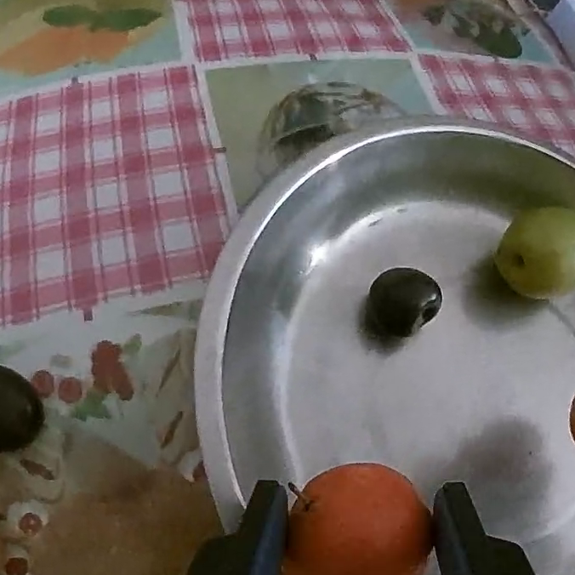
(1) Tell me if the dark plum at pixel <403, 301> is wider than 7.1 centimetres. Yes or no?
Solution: no
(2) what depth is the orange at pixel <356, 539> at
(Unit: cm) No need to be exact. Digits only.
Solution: 11
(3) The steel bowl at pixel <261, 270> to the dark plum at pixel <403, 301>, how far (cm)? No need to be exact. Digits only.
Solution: 5
